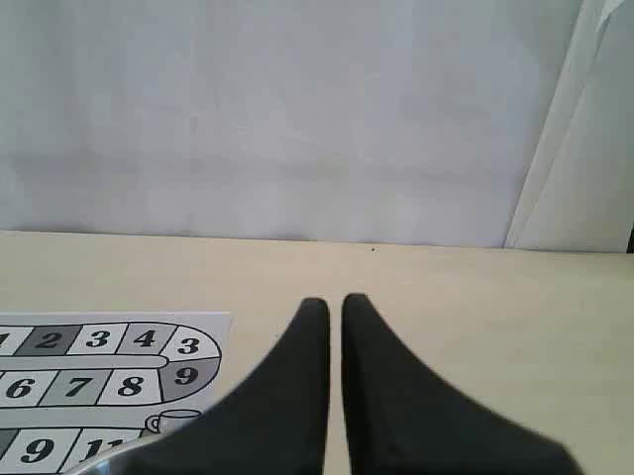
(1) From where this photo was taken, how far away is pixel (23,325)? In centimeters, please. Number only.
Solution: 50.5
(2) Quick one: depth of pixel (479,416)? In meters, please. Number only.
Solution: 0.065
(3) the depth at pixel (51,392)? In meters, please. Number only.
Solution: 0.421
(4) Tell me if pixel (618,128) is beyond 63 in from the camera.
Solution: no
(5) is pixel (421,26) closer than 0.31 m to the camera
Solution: no
